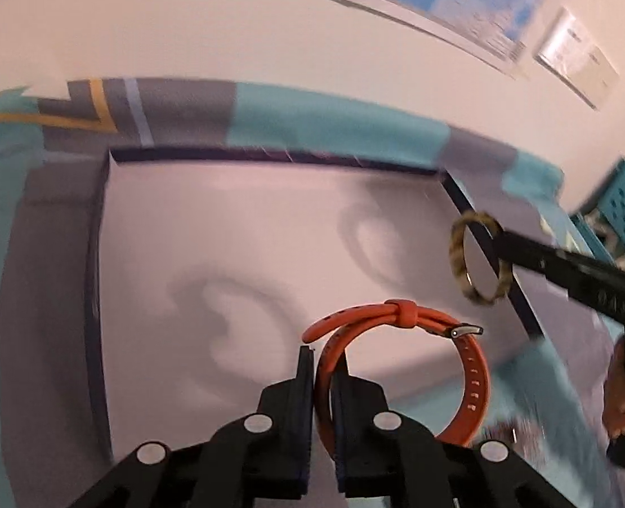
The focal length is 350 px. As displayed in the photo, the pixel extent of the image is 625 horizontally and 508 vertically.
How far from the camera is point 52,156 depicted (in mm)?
214

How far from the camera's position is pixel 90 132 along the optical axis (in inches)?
9.11

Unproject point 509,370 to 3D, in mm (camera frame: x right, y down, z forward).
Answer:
(156, 91, 231)

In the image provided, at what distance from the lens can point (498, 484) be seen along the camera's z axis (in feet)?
0.16

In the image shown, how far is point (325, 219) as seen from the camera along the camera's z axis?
0.26 meters

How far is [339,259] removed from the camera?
0.779ft

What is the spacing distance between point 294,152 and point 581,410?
0.35 metres

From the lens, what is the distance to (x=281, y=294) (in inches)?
8.03

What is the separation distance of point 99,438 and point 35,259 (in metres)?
0.12

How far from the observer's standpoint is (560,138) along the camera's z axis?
47.3cm

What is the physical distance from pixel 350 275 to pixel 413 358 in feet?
0.23

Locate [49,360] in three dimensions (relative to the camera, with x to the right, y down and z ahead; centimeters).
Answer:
(-13.3, 5.2, 13.1)

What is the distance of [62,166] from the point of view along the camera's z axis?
0.659 ft

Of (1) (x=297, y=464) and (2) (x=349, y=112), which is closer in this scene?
(1) (x=297, y=464)

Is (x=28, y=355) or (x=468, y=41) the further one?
(x=468, y=41)

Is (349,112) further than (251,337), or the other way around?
(349,112)

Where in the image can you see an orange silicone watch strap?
(472,386)

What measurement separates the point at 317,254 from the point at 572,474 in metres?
0.29
